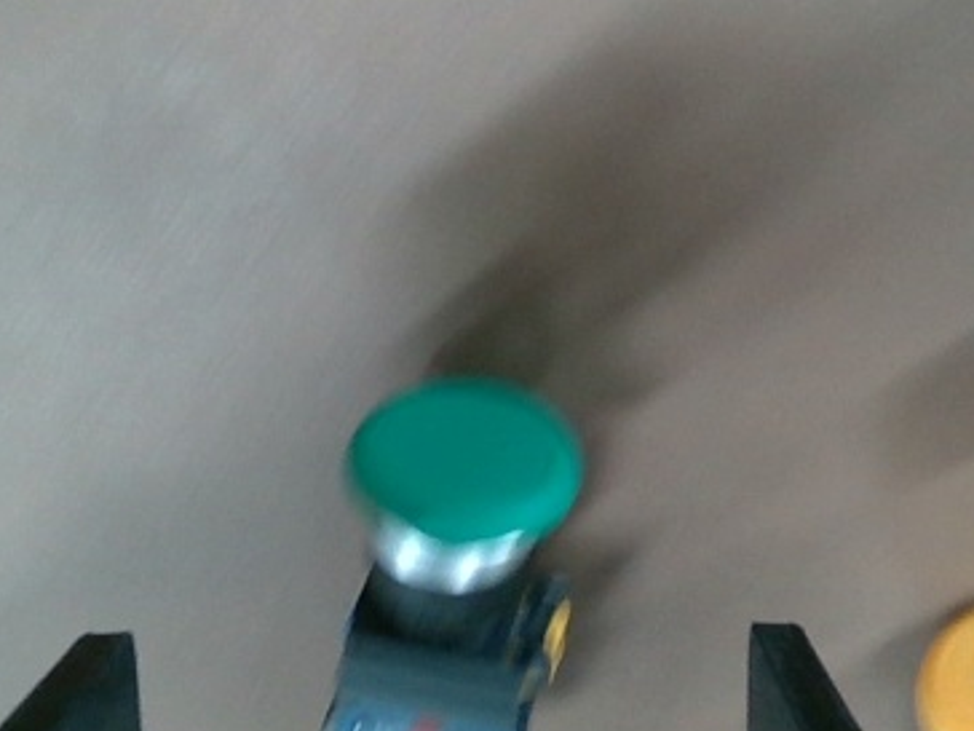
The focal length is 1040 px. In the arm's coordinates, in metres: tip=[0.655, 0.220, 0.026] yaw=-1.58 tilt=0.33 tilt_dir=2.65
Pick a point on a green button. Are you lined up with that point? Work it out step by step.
Green button: pixel (472, 461)
Going straight down, the gripper lands at: (459, 618)
Offset right in the picture ≈ 0.002 m
Offset up in the picture ≈ 0.026 m
Picture right, in the arm's axes = (cos(yaw), sin(yaw)) = (cos(-1.58), sin(-1.58)) = (-0.009, -1.000)
Picture up, in the arm's axes = (-sin(yaw), cos(yaw)) = (1.000, -0.009)
Move = offset right × picture right + offset up × picture up = 0.002 × (-0.009, -1.000) + 0.026 × (1.000, -0.009) = (0.026, -0.002) m
New position = tip + move = (0.655, 0.220) + (0.026, -0.002) = (0.681, 0.218) m
Distance to move = √(0.026² + (-0.002)²) = 0.026 m
Lined up (within 0.02 m)? 0.026 ≥ 0.02, so no
